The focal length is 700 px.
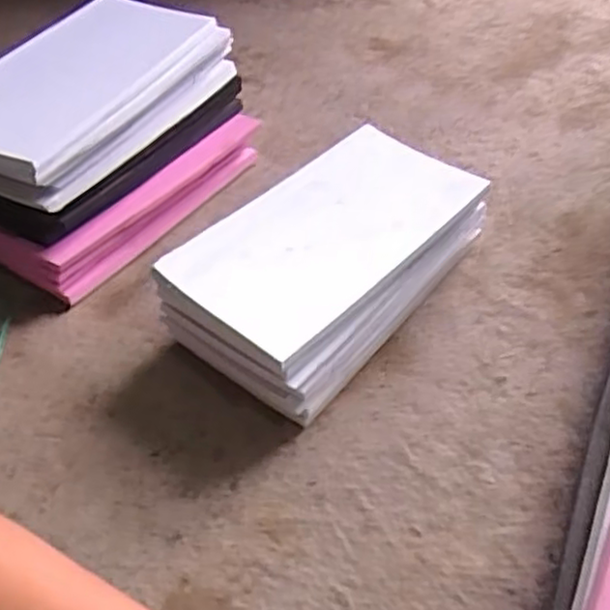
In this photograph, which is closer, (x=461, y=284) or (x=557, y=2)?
(x=461, y=284)

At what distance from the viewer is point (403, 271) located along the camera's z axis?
59.4 cm

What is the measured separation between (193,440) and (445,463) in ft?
0.657

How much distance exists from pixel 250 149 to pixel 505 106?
0.343 metres

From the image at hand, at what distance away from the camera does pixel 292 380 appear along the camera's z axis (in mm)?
530

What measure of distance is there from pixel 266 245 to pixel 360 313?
0.101 meters

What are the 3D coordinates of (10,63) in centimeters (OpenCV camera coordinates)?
(-27.3, -22.4, 64.7)

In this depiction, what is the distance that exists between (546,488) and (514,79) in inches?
24.37

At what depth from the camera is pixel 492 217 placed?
0.750 meters

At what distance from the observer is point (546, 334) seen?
643 millimetres

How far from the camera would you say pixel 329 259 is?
0.589 m

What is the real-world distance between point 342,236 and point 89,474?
0.917 feet

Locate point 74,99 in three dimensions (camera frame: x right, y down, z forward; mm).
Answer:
(-200, -180, 608)

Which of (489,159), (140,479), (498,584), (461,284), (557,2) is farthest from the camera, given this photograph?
(557,2)

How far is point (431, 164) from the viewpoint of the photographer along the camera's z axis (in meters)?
0.676

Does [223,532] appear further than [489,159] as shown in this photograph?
No

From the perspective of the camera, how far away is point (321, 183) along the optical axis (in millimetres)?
651

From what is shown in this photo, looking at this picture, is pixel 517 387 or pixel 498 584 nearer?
pixel 498 584

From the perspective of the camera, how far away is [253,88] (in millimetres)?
958

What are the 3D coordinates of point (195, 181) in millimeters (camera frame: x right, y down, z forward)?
(-118, -134, 755)

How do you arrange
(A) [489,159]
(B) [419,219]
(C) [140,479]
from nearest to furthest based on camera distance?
(C) [140,479] < (B) [419,219] < (A) [489,159]

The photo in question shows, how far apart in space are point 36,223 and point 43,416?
0.181m

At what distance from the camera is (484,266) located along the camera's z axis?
27.73 inches
